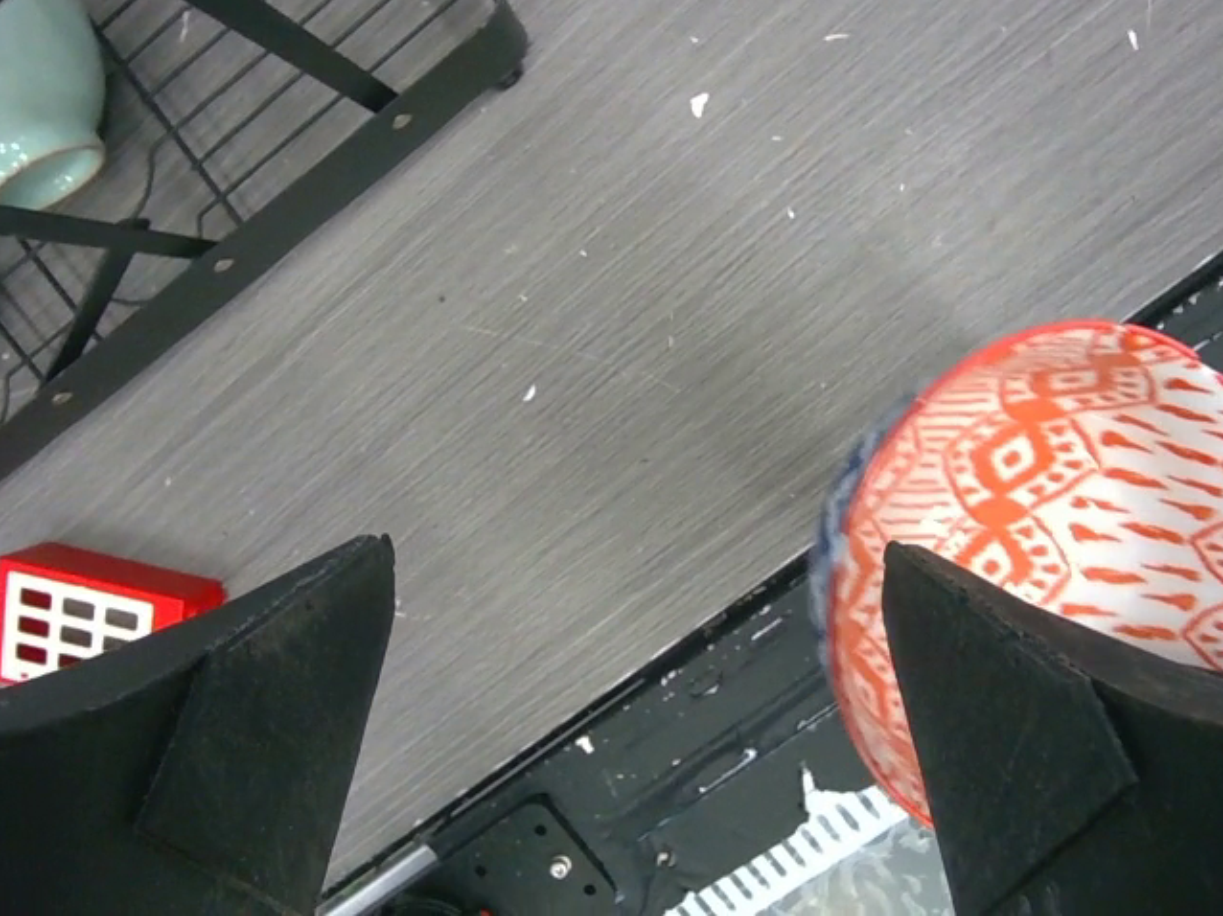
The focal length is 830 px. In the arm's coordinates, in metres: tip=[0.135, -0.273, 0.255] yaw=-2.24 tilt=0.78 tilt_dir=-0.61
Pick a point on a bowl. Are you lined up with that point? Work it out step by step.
Bowl: pixel (1076, 466)
Going straight down, the gripper lands at: (671, 449)
Gap right in the picture ≈ 0.109 m
Gap up in the picture ≈ 0.010 m (as if seen from straight overhead; perspective puts the point's pixel below the landing spot)
Picture right, in the arm's axes = (cos(yaw), sin(yaw)) = (cos(-2.24), sin(-2.24)) = (-0.620, -0.784)
Picture up, in the arm's axes = (-sin(yaw), cos(yaw)) = (0.784, -0.620)
Move = gap right × picture right + gap up × picture up = 0.109 × (-0.620, -0.784) + 0.010 × (0.784, -0.620) = (-0.060, -0.092) m
Target = tip + move = (0.135, -0.273) + (-0.060, -0.092) = (0.075, -0.365) m
Length of the move = √((-0.060)² + (-0.092)²) = 0.110 m
Lined up (within 0.02 m)? 0.110 ≥ 0.02, so no
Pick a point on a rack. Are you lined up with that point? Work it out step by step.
Rack: pixel (280, 92)
Going straight down, the gripper lands at: (671, 449)
Gap right in the picture ≈ -0.175 m
Gap up in the picture ≈ 0.158 m
Picture right, in the arm's axes = (cos(yaw), sin(yaw)) = (cos(-2.24), sin(-2.24)) = (-0.620, -0.784)
Picture up, in the arm's axes = (-sin(yaw), cos(yaw)) = (0.784, -0.620)
Move = gap right × picture right + gap up × picture up = -0.175 × (-0.620, -0.784) + 0.158 × (0.784, -0.620) = (0.232, 0.039) m
Target = tip + move = (0.135, -0.273) + (0.232, 0.039) = (0.367, -0.234) m
Length of the move = √(0.232² + 0.039²) = 0.235 m
Lined up (within 0.02 m)? 0.235 ≥ 0.02, so no
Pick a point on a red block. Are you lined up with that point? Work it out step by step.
Red block: pixel (83, 600)
Going straight down, the gripper lands at: (671, 449)
Gap right in the picture ≈ -0.278 m
Gap up in the picture ≈ -0.074 m
Picture right, in the arm's axes = (cos(yaw), sin(yaw)) = (cos(-2.24), sin(-2.24)) = (-0.620, -0.784)
Picture up, in the arm's axes = (-sin(yaw), cos(yaw)) = (0.784, -0.620)
Move = gap right × picture right + gap up × picture up = -0.278 × (-0.620, -0.784) + (-0.074) × (0.784, -0.620) = (0.114, 0.264) m
Target = tip + move = (0.135, -0.273) + (0.114, 0.264) = (0.249, -0.009) m
Length of the move = √(0.114² + 0.264²) = 0.288 m
Lined up (within 0.02 m)? 0.288 ≥ 0.02, so no
